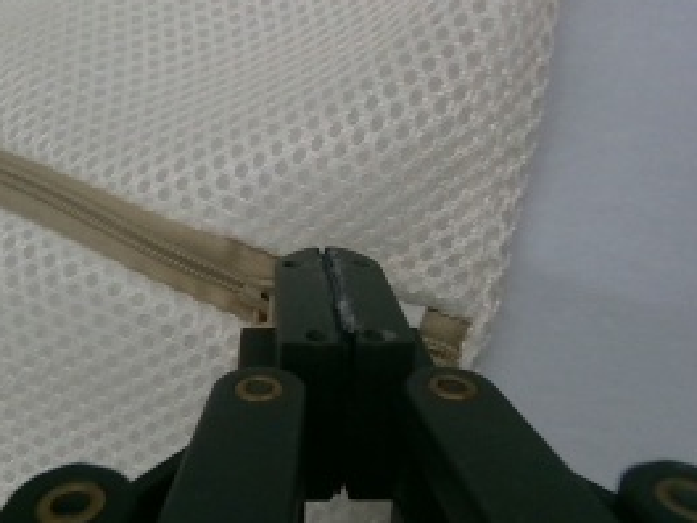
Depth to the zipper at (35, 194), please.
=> Estimated at 11.2 cm.
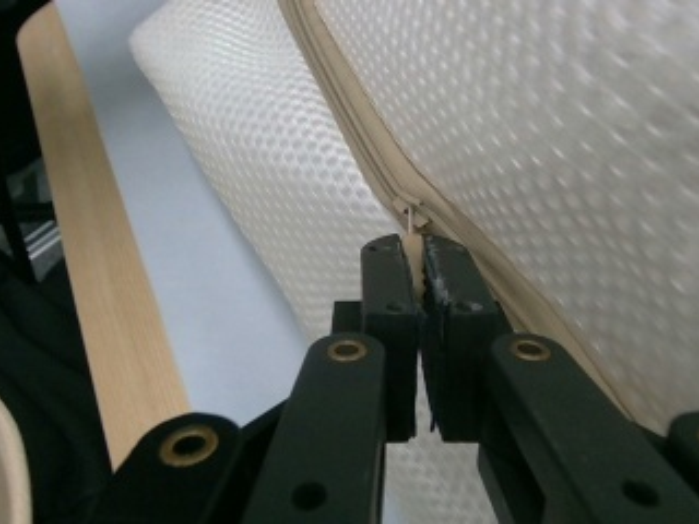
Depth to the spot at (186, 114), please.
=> Estimated at 18.4 cm.
